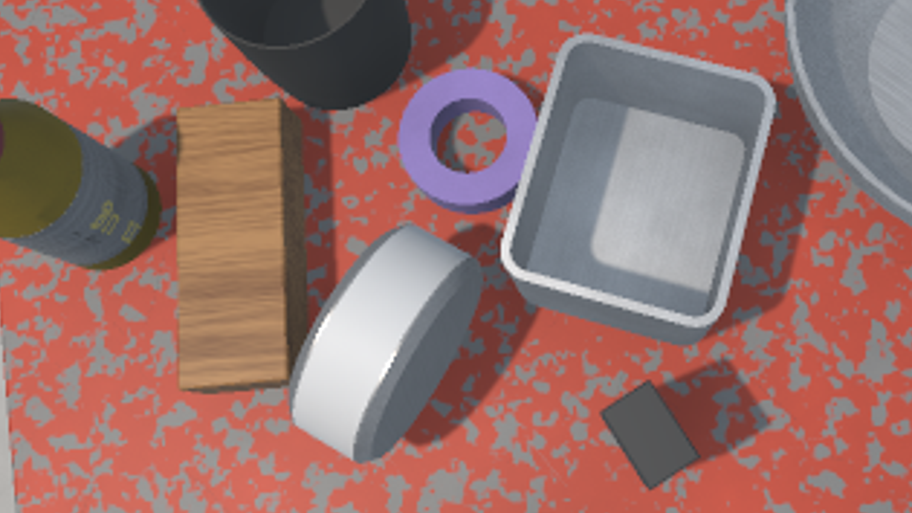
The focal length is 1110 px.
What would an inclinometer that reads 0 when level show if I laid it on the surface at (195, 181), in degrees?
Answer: 0
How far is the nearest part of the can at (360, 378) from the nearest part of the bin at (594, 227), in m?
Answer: 0.01
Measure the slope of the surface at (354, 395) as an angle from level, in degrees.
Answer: 30
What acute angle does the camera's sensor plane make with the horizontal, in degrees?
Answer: 13
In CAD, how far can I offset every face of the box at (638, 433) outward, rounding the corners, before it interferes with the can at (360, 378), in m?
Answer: 0.06
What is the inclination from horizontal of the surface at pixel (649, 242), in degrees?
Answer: 0
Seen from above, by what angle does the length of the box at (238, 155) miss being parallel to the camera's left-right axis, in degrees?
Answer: 86
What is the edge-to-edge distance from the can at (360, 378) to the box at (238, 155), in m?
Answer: 0.01
